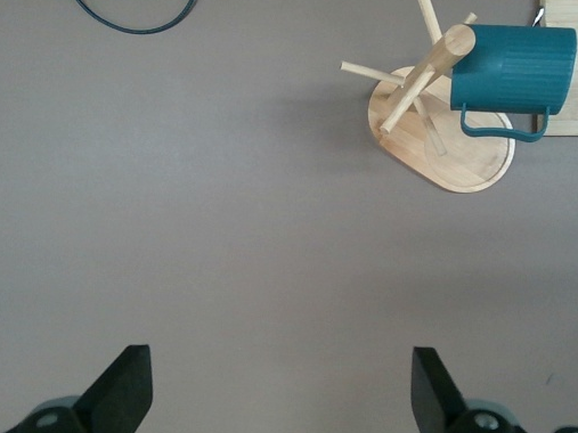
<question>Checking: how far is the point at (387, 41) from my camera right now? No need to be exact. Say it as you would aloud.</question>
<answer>six hundred twelve millimetres</answer>
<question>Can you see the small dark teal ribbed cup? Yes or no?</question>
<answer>yes</answer>
